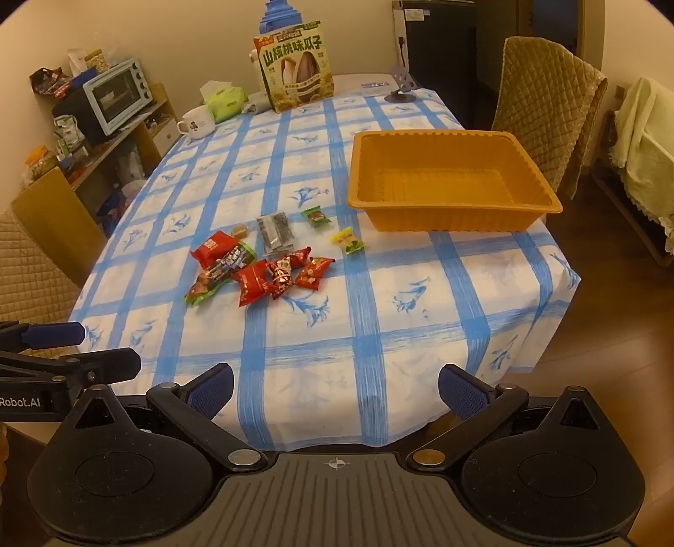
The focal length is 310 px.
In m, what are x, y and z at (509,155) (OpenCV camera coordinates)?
(0.288, -0.226, 0.434)

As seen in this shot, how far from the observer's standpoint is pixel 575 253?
1231mm

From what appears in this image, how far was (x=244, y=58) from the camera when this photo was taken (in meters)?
1.20

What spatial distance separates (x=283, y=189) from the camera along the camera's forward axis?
20.57 inches

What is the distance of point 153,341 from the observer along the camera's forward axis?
365mm

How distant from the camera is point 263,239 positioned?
0.45 m

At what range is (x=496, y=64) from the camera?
216.7cm

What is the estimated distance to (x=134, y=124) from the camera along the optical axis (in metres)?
1.08

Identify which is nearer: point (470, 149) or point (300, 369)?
point (300, 369)

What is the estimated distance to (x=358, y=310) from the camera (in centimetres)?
34.7

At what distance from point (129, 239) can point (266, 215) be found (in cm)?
32.0

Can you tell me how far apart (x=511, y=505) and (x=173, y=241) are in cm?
56.0

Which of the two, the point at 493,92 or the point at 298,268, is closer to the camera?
the point at 298,268

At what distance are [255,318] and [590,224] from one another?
1.85 meters

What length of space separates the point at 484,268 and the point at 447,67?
1112 mm

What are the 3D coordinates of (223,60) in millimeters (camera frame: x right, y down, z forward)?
(-566, -1154, 1191)

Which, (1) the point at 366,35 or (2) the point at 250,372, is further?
(1) the point at 366,35

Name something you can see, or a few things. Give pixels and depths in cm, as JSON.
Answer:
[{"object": "orange tray", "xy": [455, 216], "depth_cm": 36.7}]
